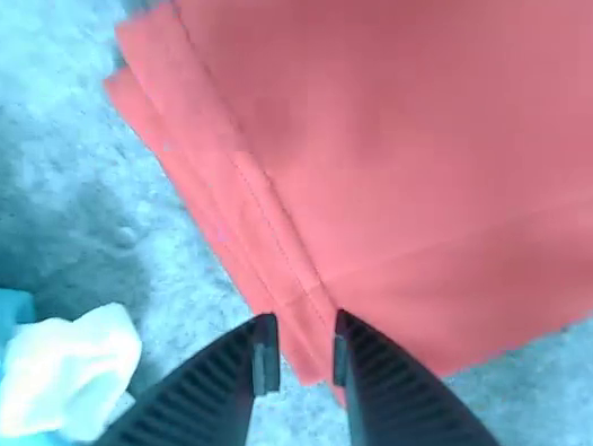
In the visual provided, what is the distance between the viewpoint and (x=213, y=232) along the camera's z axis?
0.577ft

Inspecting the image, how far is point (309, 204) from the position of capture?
173mm

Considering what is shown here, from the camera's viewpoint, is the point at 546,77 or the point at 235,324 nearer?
the point at 546,77

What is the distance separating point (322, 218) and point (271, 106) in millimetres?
42

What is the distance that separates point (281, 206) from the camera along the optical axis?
0.17 metres

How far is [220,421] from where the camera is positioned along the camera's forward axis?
9.5cm

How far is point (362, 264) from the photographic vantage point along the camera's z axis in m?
0.18

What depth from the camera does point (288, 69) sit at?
0.15 metres

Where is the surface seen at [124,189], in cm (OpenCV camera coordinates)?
(-5.6, -1.1, 16.8)

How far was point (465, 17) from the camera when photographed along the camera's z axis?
5.83 inches

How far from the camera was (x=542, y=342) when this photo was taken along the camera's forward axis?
7.93 inches

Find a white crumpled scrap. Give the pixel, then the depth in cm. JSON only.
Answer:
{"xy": [60, 377], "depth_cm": 15.1}

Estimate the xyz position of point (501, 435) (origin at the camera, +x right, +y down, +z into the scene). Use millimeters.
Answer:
(91, 94, 222)

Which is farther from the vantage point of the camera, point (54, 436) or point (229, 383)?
point (54, 436)

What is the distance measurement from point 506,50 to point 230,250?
0.11m

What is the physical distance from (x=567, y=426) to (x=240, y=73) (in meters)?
0.20

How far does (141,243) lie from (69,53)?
63 mm
